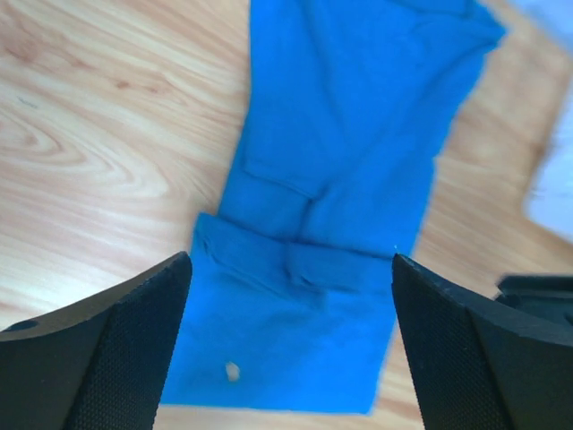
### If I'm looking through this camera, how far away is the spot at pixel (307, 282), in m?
0.280 m

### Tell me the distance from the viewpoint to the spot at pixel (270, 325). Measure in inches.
11.7 in

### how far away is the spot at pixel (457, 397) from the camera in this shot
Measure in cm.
9.0 cm

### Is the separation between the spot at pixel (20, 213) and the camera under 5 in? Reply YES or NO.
NO

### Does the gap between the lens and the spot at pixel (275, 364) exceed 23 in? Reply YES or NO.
NO

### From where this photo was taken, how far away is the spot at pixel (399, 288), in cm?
13.7 cm

